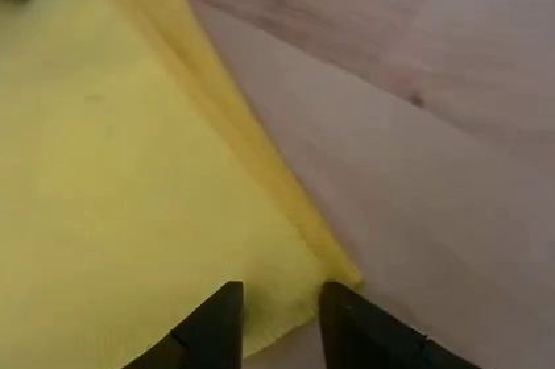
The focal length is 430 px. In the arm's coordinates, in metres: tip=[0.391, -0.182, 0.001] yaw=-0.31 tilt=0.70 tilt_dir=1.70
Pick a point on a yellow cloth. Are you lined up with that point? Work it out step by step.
Yellow cloth: at (48, 210)
Going straight down, the gripper lands at: (289, 305)
Error right in the picture ≈ -0.080 m
Error up in the picture ≈ 0.034 m
Picture right, in the arm's axes = (cos(yaw), sin(yaw)) = (cos(-0.31), sin(-0.31)) = (0.952, -0.305)
Picture up, in the arm's axes = (-sin(yaw), cos(yaw)) = (0.305, 0.952)
Move = error right × picture right + error up × picture up = -0.080 × (0.952, -0.305) + 0.034 × (0.305, 0.952) = (-0.066, 0.057) m
New position = tip + move = (0.391, -0.182) + (-0.066, 0.057) = (0.325, -0.125) m
Length of the move = √((-0.066)² + 0.057²) = 0.087 m
Lined up (within 0.02 m)? 0.087 ≥ 0.02, so no
